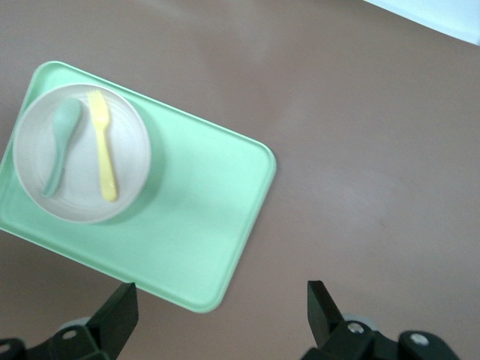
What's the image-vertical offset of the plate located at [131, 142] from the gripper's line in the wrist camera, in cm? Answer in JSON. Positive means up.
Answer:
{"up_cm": 8.5}
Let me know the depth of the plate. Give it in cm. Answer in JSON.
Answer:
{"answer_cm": 41.5}
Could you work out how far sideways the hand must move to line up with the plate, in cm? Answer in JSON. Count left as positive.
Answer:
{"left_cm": 14.5}
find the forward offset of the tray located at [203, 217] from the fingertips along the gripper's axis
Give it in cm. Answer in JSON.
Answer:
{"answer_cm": 26.0}
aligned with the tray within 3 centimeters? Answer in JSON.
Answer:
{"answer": false}
